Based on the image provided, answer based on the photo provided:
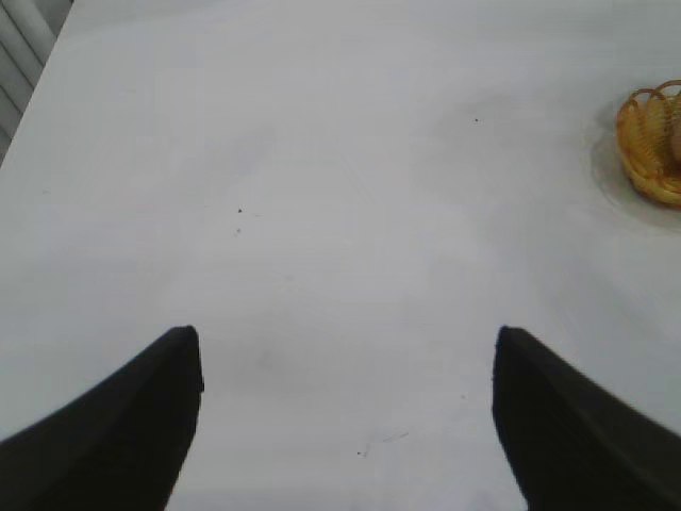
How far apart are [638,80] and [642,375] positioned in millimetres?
301

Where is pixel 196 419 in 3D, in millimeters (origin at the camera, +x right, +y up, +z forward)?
(-33, -39, 121)

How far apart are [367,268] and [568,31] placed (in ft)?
1.158

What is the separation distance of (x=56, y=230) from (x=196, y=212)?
102mm

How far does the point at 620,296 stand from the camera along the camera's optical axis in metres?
0.387

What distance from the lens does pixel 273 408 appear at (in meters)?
0.340

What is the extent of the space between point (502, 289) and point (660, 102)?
0.658ft

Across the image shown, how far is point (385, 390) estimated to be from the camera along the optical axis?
0.347 m

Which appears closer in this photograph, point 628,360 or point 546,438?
point 546,438

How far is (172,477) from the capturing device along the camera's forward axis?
0.108 metres

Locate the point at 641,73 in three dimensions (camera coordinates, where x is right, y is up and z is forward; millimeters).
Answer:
(278, 158, 524)

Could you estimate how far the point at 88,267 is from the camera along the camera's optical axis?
1.301 feet

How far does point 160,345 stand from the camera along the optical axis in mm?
108

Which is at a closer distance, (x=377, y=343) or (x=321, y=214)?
(x=377, y=343)

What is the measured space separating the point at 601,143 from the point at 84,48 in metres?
0.488

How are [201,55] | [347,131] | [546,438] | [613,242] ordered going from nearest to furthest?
[546,438] → [613,242] → [347,131] → [201,55]

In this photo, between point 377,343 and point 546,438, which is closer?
point 546,438

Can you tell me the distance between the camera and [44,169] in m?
0.449

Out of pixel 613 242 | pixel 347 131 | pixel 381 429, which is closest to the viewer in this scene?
pixel 381 429

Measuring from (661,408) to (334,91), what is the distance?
0.358 meters

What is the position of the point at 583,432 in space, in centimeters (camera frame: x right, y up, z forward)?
(3.5, -2.8, 8.2)

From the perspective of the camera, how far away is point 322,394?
346mm

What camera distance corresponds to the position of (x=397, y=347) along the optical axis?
0.364 metres
